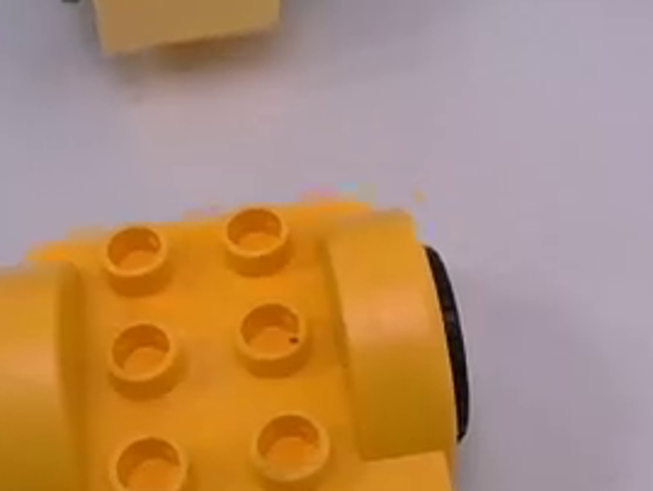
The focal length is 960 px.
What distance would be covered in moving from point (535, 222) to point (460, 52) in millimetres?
43

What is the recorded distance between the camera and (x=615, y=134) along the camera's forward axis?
0.554ft

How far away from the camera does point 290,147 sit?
0.562 feet

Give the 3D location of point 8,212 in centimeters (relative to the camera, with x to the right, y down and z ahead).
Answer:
(-5.5, -0.6, 16.5)

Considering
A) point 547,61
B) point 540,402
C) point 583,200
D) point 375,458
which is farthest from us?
point 547,61

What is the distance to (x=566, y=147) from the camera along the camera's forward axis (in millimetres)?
168

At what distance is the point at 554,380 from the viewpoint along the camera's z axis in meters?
0.138

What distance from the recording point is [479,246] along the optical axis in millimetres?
155

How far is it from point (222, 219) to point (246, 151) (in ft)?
0.131

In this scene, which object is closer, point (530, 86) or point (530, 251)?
point (530, 251)

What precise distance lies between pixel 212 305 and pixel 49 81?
0.274 feet

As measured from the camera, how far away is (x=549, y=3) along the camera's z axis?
19.3 cm

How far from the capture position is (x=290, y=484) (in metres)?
0.105

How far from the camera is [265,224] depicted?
0.431ft

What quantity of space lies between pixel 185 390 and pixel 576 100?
0.315ft

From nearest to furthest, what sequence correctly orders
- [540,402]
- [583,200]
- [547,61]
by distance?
1. [540,402]
2. [583,200]
3. [547,61]

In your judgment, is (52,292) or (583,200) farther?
(583,200)

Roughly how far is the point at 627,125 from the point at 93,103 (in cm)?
9.7

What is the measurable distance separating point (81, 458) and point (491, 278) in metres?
0.072

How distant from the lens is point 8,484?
10.6 cm

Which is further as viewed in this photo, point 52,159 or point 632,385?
point 52,159

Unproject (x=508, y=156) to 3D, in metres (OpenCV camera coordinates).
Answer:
(0.031, -0.015, 0.167)

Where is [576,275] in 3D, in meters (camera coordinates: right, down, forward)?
(0.039, 0.005, 0.150)
